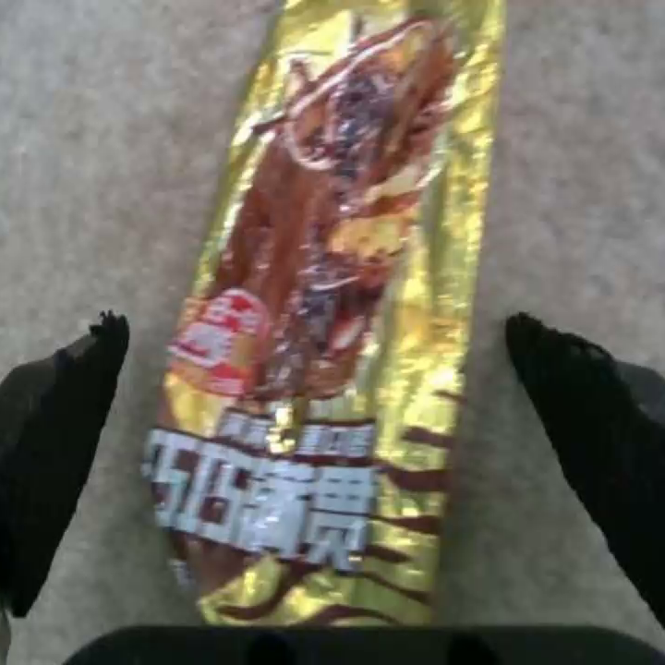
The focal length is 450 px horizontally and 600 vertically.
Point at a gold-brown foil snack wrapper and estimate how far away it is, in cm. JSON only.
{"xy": [335, 306], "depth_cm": 11.2}
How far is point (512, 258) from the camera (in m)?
0.12
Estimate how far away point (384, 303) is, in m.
0.11
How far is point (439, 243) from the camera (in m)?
0.11
